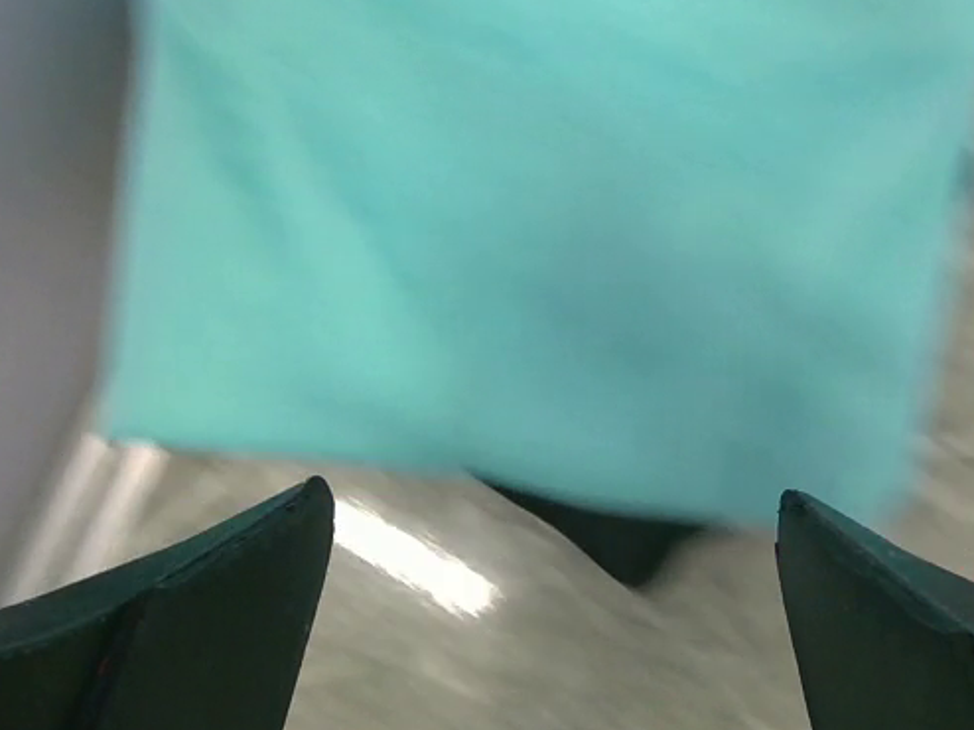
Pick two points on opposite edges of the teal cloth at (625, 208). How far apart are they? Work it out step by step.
Actual size ~ 23.4 cm
Opposite edges: (128, 167), (963, 236)
Size in pixels = sqrt((963 - 128)**2 + (236 - 167)**2) = 838 px
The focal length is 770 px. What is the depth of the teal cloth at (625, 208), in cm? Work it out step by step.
Depth = focal length * actual size / size in pixels = 770 * 23.4 / 838 = 21.5 cm
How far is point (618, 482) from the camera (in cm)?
22.5
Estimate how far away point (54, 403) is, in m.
0.300
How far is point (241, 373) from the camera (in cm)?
21.0
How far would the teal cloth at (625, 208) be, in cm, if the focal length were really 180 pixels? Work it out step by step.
Depth = focal length * actual size / size in pixels = 180 * 23.4 / 838 = 5.0 cm
